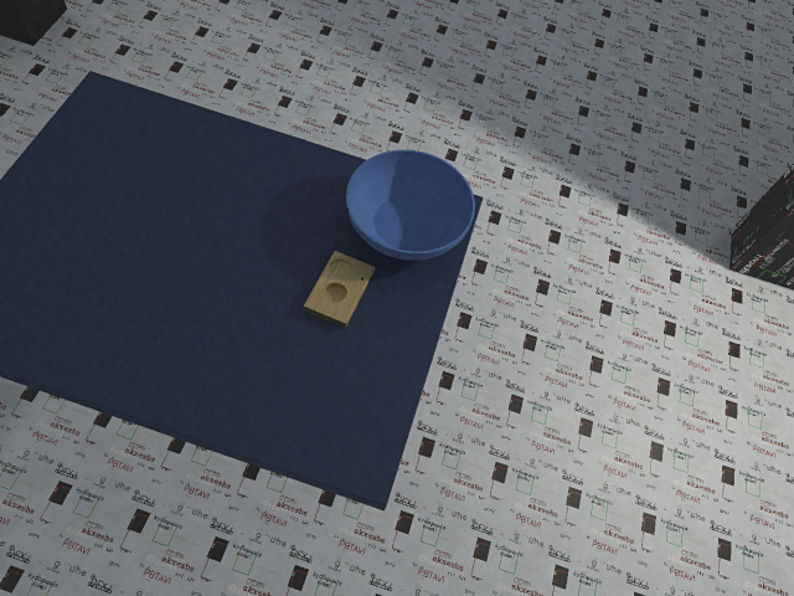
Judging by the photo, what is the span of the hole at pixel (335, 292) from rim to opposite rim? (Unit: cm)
3.6 centimeters
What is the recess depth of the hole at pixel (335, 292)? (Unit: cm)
1.3 centimeters
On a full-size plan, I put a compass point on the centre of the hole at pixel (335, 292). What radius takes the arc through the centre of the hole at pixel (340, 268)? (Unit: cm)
4.5 centimeters
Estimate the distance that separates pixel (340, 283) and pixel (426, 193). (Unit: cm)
24.1 centimeters
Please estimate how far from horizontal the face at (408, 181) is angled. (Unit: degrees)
42 degrees
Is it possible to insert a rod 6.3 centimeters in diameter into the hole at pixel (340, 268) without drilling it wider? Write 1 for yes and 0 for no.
0
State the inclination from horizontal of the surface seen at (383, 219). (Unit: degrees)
0 degrees
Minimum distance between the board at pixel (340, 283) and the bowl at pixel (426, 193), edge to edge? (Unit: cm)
2.6 centimeters
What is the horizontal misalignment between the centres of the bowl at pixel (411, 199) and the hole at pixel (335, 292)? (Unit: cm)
18.9 centimeters
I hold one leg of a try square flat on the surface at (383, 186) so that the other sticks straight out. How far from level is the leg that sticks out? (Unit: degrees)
50 degrees
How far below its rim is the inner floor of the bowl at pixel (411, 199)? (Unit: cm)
6.6 centimeters
